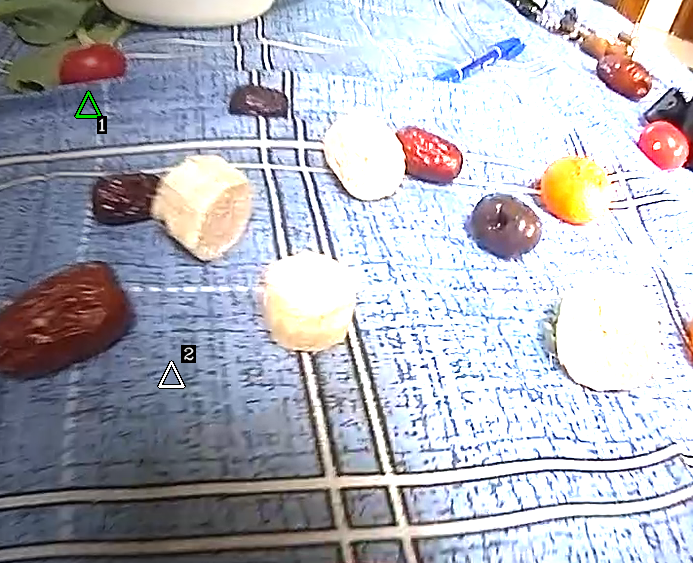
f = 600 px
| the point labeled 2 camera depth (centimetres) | 16.4 |
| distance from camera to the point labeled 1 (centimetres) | 25.6 |
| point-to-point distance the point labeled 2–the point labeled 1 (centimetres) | 16.2 |
